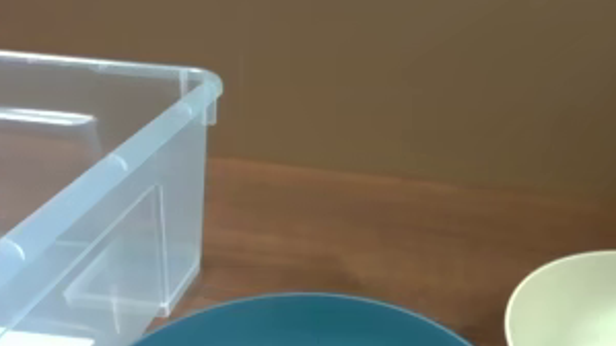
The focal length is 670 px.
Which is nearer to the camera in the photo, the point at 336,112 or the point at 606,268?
the point at 606,268

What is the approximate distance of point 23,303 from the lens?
0.800ft

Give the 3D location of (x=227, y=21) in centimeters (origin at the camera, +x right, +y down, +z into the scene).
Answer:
(-7.0, -13.6, 62.2)

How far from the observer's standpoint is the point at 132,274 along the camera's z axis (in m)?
0.358

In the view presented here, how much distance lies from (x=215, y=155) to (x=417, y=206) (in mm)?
226

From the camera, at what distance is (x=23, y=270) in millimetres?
241

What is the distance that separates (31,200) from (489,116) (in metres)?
0.378

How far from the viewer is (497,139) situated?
60.6 centimetres

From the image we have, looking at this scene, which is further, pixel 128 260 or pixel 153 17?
pixel 153 17

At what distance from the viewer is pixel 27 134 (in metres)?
0.450

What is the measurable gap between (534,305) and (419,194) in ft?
0.717

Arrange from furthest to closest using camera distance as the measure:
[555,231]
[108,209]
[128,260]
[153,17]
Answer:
[153,17] > [555,231] > [128,260] > [108,209]

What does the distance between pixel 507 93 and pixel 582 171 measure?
104 millimetres

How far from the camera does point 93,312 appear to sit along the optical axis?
0.338 m

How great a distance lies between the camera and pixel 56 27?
667mm

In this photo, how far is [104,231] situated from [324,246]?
22.6 centimetres

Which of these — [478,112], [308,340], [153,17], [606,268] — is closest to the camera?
[308,340]

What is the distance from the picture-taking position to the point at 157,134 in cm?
33.5

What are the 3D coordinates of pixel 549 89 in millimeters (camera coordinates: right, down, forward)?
(215, -75, 576)

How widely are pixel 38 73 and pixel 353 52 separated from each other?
272 mm

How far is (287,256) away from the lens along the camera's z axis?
483mm

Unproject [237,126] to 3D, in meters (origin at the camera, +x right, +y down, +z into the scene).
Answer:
(-0.065, -0.045, 0.664)

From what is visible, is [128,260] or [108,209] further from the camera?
[128,260]
